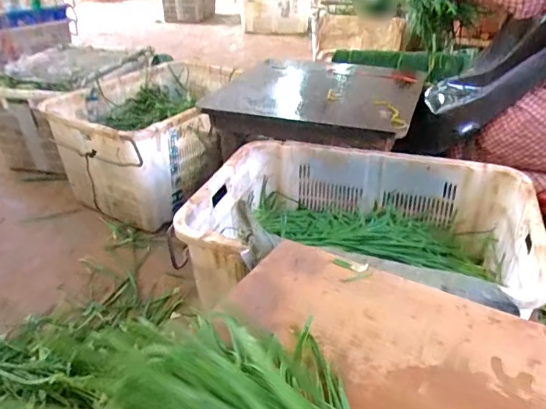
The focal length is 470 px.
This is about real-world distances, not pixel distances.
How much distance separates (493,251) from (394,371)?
0.631 meters

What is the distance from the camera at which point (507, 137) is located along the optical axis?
1083mm

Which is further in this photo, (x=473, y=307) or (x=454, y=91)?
(x=454, y=91)

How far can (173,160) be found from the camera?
4.334 ft

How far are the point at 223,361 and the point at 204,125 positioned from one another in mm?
1056

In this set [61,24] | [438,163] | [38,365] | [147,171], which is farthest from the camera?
[61,24]

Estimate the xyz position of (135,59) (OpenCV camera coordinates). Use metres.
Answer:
(-0.521, -0.552, 1.770)

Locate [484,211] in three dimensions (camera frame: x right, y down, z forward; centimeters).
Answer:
(47.5, 1.6, 104.7)

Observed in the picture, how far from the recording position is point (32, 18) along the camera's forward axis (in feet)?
7.674

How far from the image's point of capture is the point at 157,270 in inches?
47.63

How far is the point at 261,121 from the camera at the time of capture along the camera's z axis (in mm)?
1178

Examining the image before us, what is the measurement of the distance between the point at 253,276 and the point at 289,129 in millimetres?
596

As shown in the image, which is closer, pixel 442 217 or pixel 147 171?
pixel 442 217

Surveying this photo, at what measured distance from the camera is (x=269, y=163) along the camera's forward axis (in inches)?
46.61

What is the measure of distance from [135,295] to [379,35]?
180.2cm

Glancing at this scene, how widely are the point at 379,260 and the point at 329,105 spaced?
1.992 ft

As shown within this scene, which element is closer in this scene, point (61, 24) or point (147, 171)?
point (147, 171)

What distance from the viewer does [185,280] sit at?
1.192 metres

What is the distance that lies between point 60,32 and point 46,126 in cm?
137.3

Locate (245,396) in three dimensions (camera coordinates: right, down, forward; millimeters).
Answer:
(-21, 148, 359)

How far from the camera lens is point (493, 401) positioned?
0.493m

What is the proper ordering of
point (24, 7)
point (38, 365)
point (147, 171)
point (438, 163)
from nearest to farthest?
point (38, 365), point (438, 163), point (147, 171), point (24, 7)

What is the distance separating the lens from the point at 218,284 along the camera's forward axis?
2.932ft
